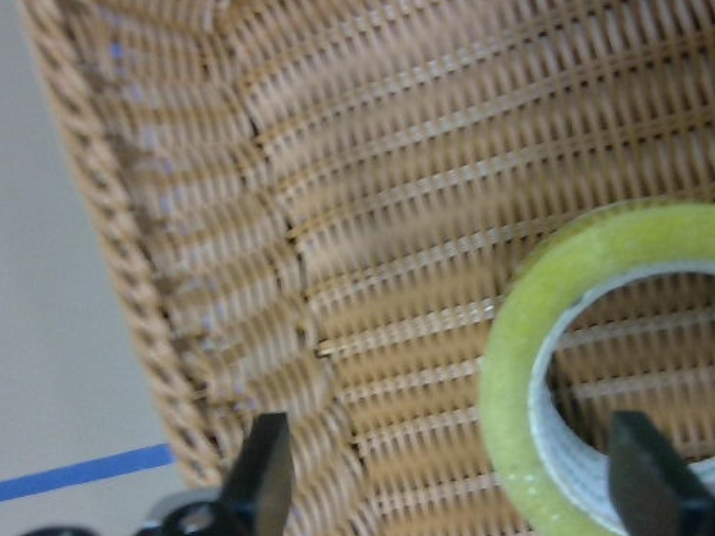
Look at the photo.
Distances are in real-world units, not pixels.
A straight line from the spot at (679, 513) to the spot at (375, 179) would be 163 mm long.
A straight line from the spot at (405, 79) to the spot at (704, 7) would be 97 mm long.
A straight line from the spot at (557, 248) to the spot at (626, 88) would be 67 mm long.
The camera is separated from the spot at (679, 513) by 102 mm.
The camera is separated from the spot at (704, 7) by 203 mm.
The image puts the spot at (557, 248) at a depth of 183 mm.
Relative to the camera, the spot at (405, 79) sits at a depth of 235 mm.
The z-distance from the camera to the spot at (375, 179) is 242 mm.
